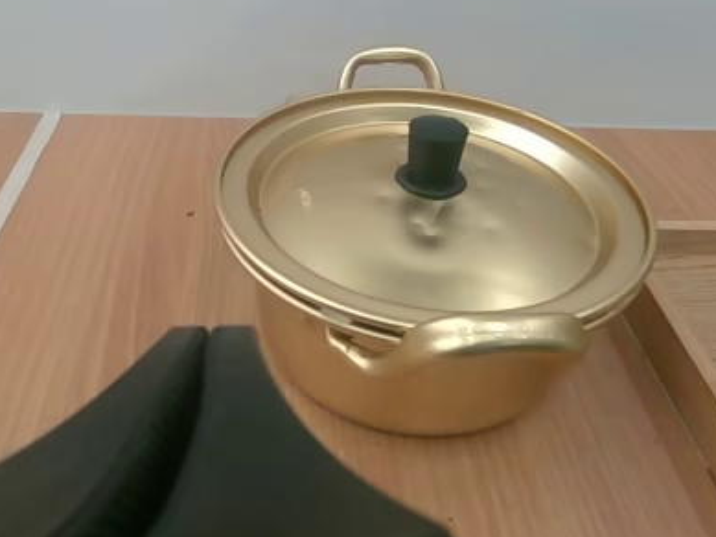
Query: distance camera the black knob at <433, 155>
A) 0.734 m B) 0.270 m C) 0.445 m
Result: B
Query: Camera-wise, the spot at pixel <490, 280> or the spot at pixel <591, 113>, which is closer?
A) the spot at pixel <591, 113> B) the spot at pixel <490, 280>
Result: B
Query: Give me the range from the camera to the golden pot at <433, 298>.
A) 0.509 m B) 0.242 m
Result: B
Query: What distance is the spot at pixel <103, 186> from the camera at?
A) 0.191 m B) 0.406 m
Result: B
